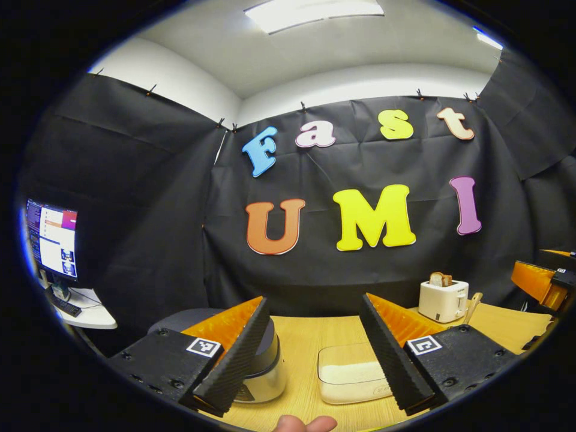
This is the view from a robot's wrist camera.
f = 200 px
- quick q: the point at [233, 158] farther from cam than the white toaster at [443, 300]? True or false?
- true
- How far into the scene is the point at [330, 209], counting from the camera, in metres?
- 0.813 metres
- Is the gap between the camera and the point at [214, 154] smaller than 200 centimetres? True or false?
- true
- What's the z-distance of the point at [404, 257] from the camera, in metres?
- 0.629 metres
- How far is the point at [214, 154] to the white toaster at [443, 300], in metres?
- 1.502 metres
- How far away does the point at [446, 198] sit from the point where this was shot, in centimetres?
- 58.0 centimetres
